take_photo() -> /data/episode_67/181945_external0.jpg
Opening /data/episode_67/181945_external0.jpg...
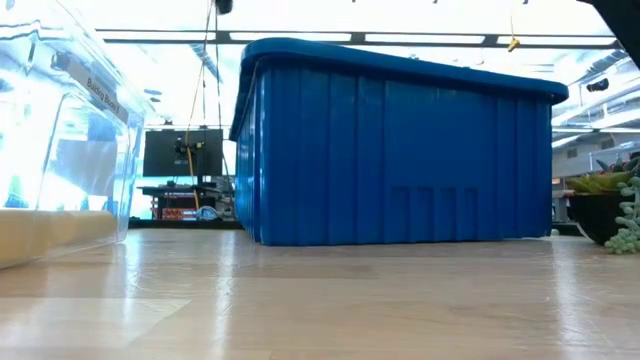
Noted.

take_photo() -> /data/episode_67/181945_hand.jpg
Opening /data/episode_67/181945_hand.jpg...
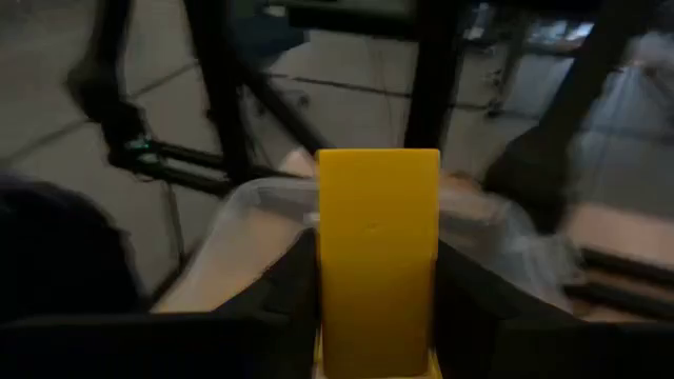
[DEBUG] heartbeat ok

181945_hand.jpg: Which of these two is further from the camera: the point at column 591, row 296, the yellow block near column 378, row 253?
the point at column 591, row 296

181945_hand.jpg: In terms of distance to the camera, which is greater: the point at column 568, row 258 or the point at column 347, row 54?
the point at column 347, row 54

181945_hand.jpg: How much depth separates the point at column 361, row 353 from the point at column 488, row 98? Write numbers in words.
seven feet

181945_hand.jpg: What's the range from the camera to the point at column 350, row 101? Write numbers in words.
seven feet

